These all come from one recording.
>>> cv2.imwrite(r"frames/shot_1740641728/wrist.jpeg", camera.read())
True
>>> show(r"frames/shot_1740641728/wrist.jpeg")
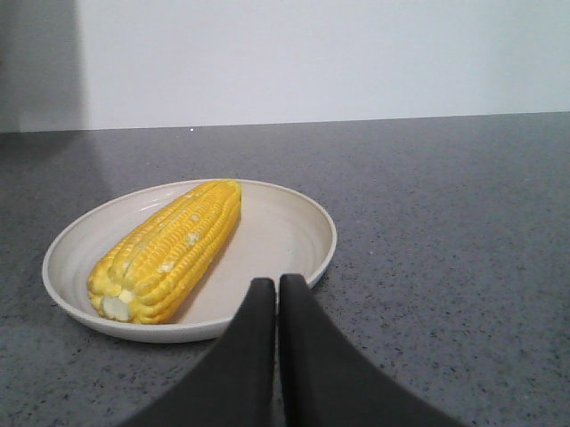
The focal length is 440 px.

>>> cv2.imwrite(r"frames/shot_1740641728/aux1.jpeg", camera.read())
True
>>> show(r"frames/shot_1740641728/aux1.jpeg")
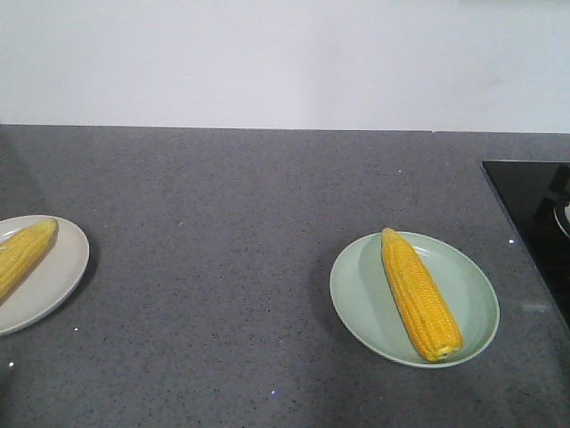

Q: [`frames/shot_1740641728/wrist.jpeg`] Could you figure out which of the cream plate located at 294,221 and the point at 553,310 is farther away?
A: the cream plate located at 294,221
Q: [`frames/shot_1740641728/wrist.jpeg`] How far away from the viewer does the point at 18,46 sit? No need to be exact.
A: approx. 0.61 meters
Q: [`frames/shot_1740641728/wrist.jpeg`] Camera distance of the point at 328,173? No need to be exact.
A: approx. 0.46 meters
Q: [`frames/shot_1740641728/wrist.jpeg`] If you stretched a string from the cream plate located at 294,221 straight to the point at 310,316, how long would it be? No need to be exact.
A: approx. 0.24 meters
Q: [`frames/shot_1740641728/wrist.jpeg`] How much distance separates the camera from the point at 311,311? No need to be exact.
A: approx. 0.10 meters
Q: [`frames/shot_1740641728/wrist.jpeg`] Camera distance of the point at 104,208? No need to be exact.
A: approx. 0.34 meters
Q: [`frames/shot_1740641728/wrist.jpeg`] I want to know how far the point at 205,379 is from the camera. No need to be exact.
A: approx. 0.07 meters
